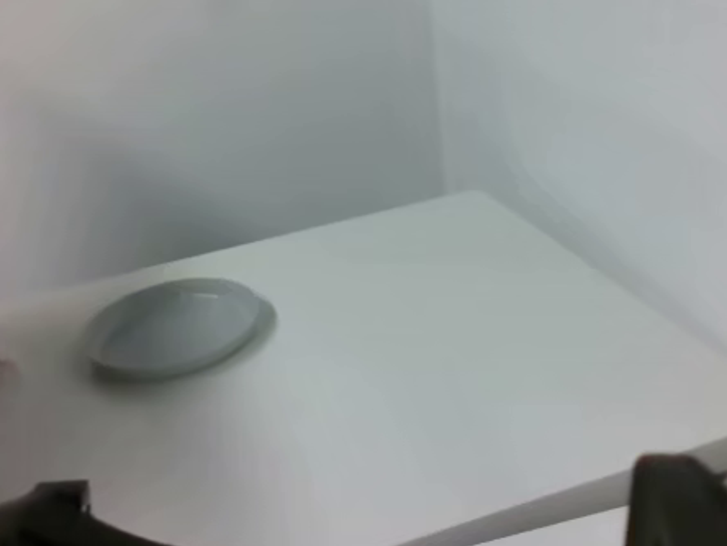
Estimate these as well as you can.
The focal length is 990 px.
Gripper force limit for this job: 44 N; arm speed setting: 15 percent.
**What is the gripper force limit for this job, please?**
The gripper force limit for this job is 44 N.

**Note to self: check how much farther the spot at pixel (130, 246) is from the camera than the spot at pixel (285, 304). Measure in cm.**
roughly 26.1 centimeters

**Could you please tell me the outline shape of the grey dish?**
Round, with a rim.

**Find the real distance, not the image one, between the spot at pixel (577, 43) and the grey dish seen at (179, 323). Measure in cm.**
roughly 44.7 centimeters

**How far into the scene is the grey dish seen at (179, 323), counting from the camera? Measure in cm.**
roughly 93.7 centimeters

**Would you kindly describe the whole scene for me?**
A shallow grey dish rests toward the left side of a mostly bare white surface, with pale walls behind it. Dark parts, probably the gripper's, show at the bottom corners of the view.

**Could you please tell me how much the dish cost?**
Sorry, the photo can't tell me that.

